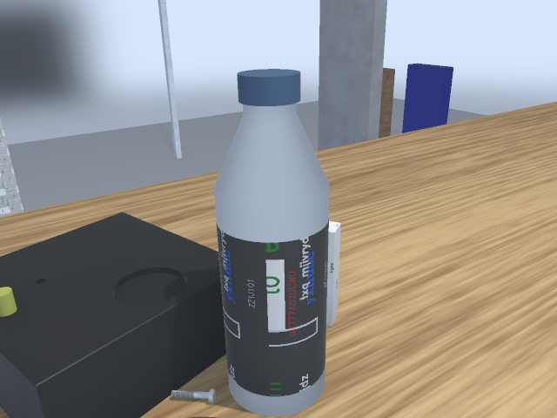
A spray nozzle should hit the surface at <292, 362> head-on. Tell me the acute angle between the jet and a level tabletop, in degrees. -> 0 degrees
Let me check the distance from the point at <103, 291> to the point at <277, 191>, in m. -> 0.137 m
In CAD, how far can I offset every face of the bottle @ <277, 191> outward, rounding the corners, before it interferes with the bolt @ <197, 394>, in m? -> 0.009 m
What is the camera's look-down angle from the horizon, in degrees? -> 23 degrees
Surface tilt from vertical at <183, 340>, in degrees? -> 0 degrees
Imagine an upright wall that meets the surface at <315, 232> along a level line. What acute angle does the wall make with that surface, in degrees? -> 1 degree
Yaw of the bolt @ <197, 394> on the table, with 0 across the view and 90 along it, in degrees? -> 5 degrees
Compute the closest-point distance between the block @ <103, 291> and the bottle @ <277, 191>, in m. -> 0.011 m
